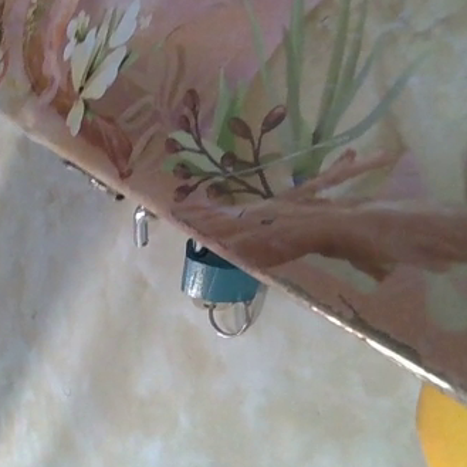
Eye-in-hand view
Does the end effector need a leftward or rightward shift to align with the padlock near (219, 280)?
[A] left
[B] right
[B]

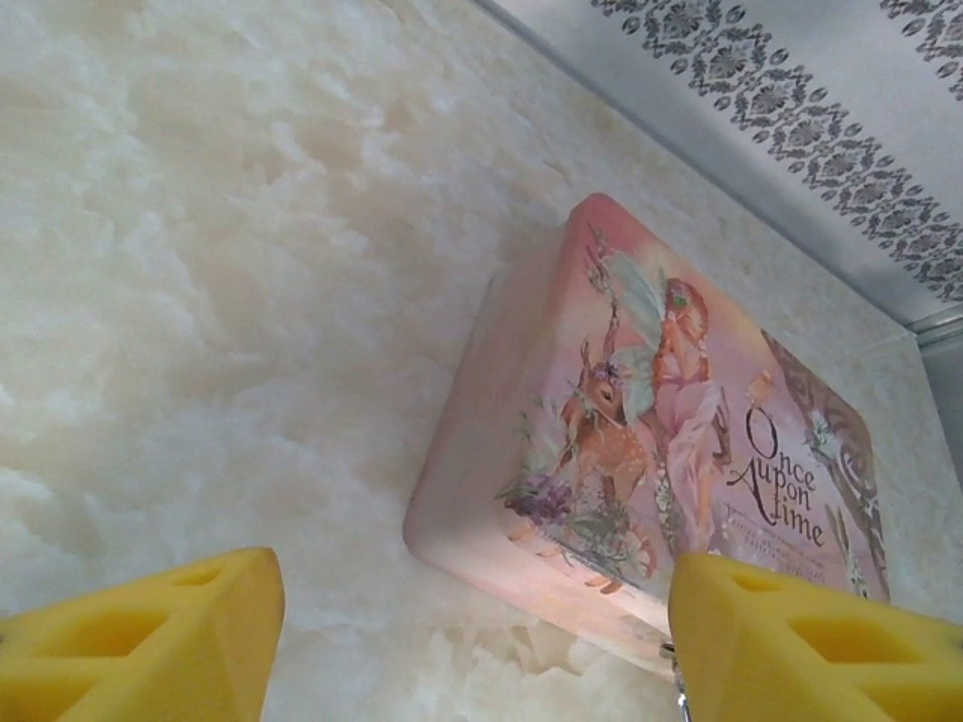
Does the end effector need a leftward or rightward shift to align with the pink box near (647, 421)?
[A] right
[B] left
[A]

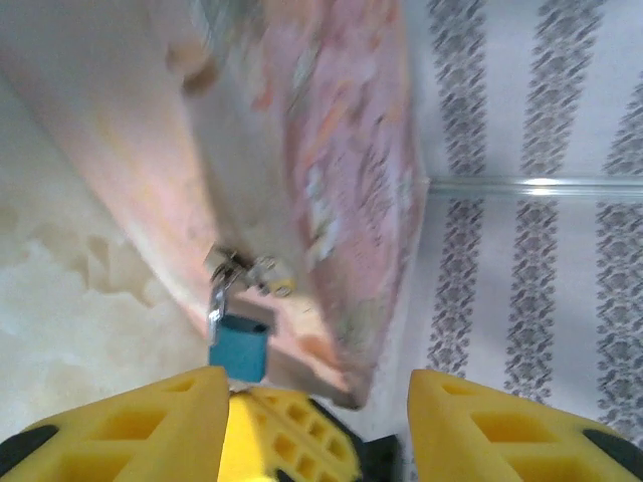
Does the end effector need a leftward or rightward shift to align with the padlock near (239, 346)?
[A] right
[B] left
[B]

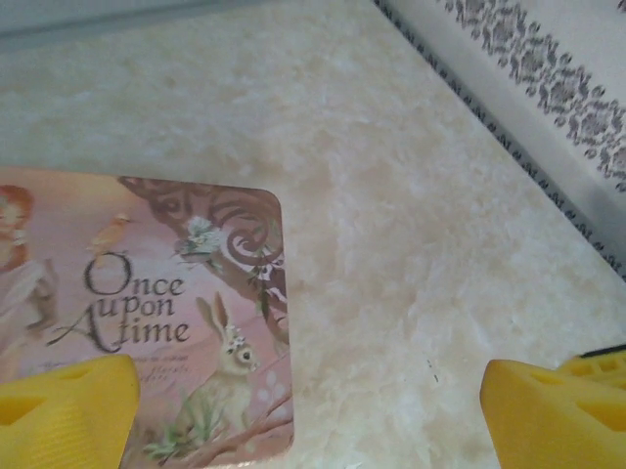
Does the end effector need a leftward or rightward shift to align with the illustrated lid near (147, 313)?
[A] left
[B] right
[A]

